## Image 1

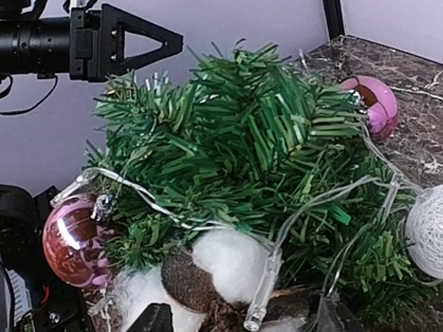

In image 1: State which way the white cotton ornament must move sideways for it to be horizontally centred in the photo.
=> right
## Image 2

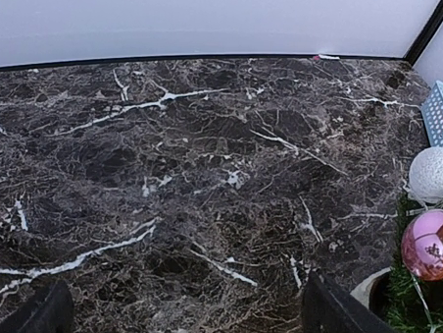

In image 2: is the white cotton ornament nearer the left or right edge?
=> right
